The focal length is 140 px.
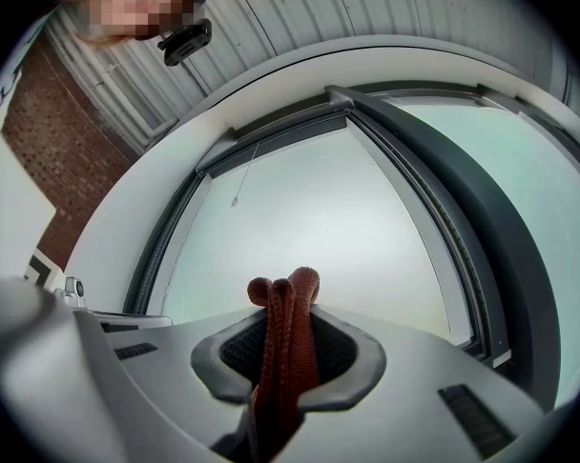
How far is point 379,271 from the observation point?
225 mm

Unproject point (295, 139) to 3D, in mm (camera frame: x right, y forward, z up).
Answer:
(22, 580, 413)

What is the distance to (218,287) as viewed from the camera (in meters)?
0.341

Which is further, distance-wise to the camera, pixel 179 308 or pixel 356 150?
pixel 356 150

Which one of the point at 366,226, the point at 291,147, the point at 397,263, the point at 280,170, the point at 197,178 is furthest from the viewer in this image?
the point at 197,178

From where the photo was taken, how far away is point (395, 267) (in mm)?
217

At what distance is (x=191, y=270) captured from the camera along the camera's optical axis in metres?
0.423

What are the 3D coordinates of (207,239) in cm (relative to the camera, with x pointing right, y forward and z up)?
(-29.4, 47.3, -2.9)

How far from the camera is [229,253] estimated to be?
1.281ft

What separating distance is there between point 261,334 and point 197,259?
0.464 meters

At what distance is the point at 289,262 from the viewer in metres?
0.306

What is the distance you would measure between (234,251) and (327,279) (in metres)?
0.265

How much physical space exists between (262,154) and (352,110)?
1.440 ft

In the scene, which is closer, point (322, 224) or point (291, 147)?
point (322, 224)

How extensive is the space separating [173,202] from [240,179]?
343 millimetres

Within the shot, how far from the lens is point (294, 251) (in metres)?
0.315

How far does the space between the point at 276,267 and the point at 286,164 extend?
0.407 meters

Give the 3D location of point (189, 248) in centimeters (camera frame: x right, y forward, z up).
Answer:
(-39.4, 49.8, -6.5)

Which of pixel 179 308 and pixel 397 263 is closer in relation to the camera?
pixel 397 263

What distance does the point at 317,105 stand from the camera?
93.2 centimetres

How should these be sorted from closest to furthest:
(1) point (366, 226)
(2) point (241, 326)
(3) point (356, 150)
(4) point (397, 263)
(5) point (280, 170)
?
(2) point (241, 326) → (4) point (397, 263) → (1) point (366, 226) → (3) point (356, 150) → (5) point (280, 170)

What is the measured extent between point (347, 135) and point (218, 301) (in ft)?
2.376

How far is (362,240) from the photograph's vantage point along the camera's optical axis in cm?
26.8
